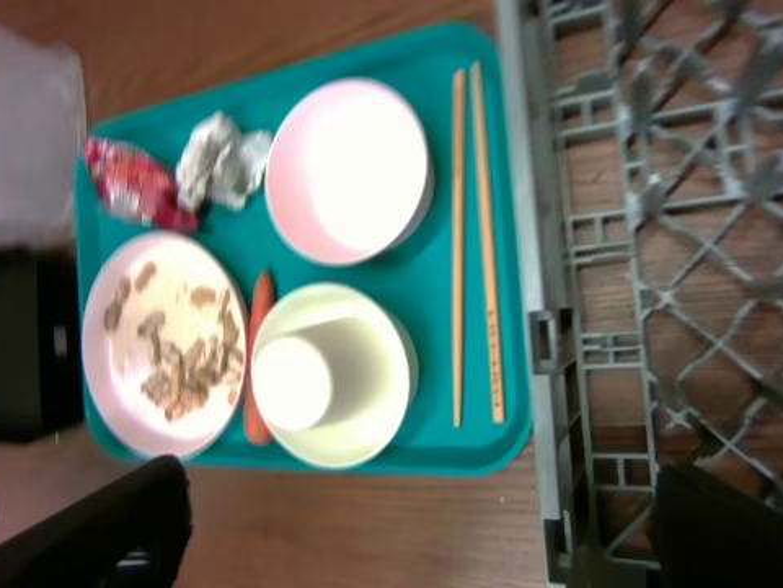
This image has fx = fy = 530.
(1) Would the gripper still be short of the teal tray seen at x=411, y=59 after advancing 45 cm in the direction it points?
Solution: no
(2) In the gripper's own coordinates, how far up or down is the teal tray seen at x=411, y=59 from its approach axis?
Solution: up: 6.5 cm
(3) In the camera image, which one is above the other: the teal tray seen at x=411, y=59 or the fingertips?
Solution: the teal tray seen at x=411, y=59
